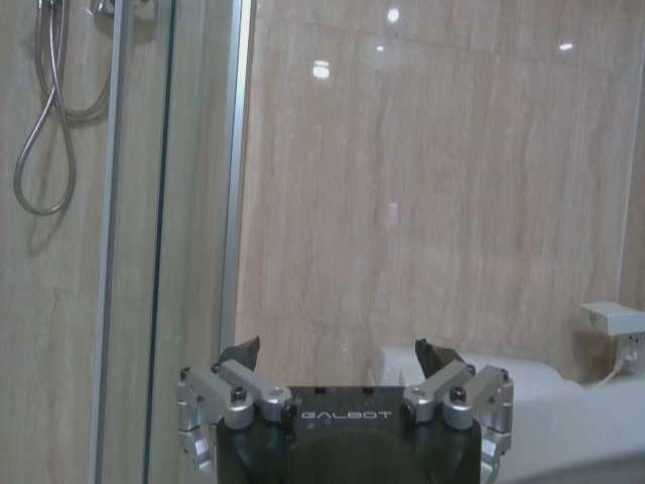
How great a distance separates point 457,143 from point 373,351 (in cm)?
48.0

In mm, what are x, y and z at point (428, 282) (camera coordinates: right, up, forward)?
(279, -76, 876)

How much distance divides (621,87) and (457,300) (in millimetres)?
656

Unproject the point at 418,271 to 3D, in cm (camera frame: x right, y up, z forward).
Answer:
(25.1, -5.3, 87.6)

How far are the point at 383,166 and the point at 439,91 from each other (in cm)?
22.3

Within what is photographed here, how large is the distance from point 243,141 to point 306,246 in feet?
0.861

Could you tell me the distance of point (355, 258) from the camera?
2.864 feet

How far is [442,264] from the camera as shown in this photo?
879 millimetres

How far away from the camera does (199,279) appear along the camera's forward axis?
746 mm

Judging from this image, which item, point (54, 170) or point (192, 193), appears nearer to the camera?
point (192, 193)

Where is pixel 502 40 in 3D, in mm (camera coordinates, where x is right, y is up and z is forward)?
(493, 425, 900)

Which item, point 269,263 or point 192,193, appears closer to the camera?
point 192,193

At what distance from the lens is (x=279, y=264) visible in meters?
0.870

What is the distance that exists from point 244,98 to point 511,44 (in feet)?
2.430

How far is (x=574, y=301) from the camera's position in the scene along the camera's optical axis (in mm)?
891

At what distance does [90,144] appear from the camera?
84.0cm

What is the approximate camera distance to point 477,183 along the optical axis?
888 mm

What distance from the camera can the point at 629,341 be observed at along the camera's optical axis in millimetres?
796

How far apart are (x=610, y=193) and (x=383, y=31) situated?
28.24 inches

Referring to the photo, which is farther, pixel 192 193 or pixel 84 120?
pixel 84 120

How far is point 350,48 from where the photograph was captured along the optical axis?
89.0cm
